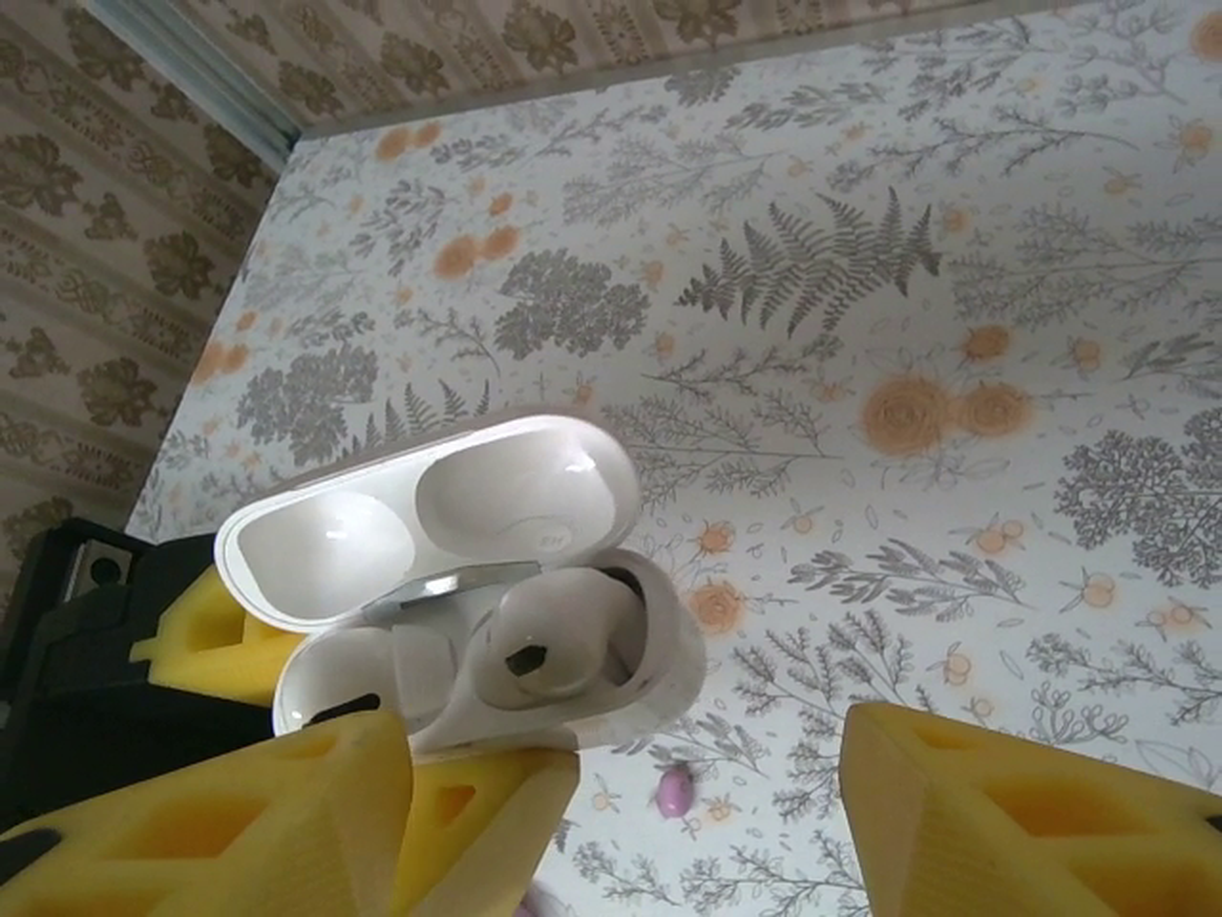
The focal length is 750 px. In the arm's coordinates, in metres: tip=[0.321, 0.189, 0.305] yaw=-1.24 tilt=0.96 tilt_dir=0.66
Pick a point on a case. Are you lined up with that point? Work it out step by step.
Case: pixel (430, 660)
Where the gripper would land, going straight down: (626, 742)
Error right in the image ≈ -0.024 m
Error up in the image ≈ 0.011 m
Image right, in the arm's axes = (cos(yaw), sin(yaw)) = (cos(-1.24), sin(-1.24)) = (0.325, -0.946)
Image up, in the arm's axes = (-sin(yaw), cos(yaw)) = (0.946, 0.325)
Move = error right × image right + error up × image up = -0.024 × (0.325, -0.946) + 0.011 × (0.946, 0.325) = (0.003, 0.026) m
New position = tip + move = (0.321, 0.189) + (0.003, 0.026) = (0.324, 0.215) m
Length of the move = √(0.003² + 0.026²) = 0.026 m
Lined up (within 0.02 m)? 0.026 ≥ 0.02, so no
